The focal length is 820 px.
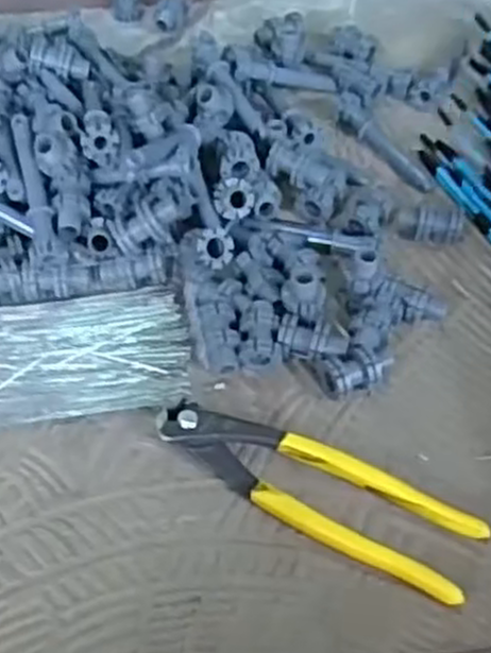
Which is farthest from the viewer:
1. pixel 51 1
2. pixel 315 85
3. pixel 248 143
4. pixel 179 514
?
pixel 51 1

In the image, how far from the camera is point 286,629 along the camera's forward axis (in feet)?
1.199

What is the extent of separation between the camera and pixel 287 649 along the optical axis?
360 mm

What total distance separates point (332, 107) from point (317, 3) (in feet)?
0.537

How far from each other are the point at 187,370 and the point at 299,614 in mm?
148

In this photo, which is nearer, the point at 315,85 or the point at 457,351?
the point at 457,351

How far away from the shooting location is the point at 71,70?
1.777ft

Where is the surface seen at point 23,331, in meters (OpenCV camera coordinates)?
(-0.127, 0.003, 0.463)

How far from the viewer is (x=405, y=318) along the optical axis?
474mm

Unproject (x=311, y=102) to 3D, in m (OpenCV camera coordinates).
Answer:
(0.046, -0.159, 0.609)

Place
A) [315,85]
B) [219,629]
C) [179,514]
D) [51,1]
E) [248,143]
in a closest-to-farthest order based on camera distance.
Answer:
[219,629]
[179,514]
[248,143]
[315,85]
[51,1]

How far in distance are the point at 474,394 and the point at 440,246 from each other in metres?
0.111

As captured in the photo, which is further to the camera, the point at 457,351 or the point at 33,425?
the point at 457,351

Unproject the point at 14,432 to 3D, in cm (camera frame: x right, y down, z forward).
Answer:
(-12.3, 5.6, 42.6)

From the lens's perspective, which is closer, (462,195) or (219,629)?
(219,629)

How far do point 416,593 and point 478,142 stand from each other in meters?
0.324

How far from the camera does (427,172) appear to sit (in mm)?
564

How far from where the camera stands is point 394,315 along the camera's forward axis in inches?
18.48

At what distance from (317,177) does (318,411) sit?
157 mm

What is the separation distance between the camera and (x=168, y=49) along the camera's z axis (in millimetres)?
652

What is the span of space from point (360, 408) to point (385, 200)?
0.476 feet

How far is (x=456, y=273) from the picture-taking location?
517mm

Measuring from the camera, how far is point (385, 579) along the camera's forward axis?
0.381m
